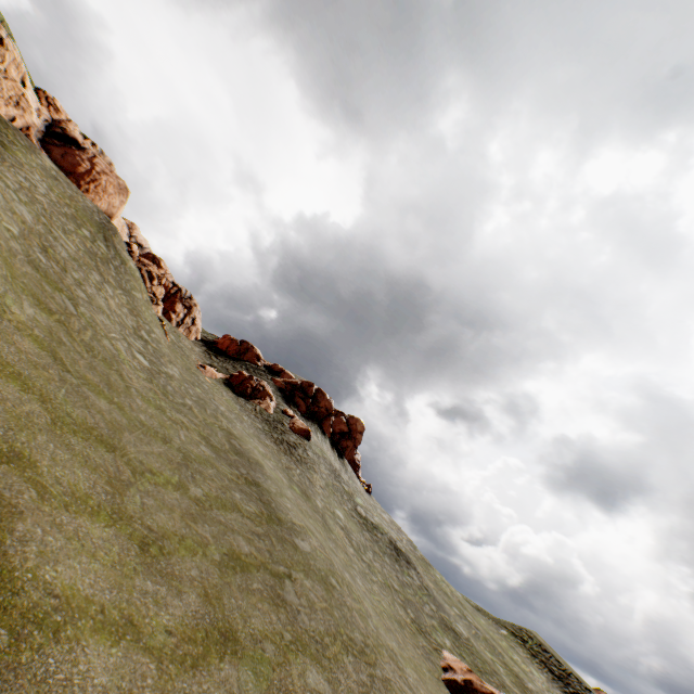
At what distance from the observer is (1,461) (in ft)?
24.5

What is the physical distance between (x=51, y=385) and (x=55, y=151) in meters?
40.3

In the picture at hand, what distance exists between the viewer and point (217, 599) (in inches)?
395

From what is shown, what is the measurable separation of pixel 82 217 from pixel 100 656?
1325 inches

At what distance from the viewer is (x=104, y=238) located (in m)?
30.6

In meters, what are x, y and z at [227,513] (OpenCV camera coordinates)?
(-5.10, 7.08, 14.76)

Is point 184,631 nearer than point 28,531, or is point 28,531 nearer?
point 28,531

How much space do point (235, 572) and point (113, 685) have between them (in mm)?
6051

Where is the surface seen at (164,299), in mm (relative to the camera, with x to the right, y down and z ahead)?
(-22807, -5888, 43312)

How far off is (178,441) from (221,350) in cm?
3689

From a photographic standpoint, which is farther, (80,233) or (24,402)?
(80,233)

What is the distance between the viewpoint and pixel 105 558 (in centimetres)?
806

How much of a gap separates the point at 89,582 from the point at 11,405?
16.5 ft

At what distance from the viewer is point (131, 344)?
22.6 metres

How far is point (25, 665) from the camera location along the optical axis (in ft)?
16.7

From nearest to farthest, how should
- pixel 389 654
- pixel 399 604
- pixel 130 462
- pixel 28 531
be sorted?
1. pixel 28 531
2. pixel 130 462
3. pixel 389 654
4. pixel 399 604

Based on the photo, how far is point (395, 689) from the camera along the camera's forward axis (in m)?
12.9

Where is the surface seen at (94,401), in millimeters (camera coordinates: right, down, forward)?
(-9400, 2042, 12938)

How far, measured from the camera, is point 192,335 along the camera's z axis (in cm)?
4791

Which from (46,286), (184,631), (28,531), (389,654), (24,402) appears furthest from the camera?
(46,286)

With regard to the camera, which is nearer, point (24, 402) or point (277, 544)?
point (24, 402)

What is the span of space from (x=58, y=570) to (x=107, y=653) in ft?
5.82

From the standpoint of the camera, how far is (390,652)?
15398 millimetres
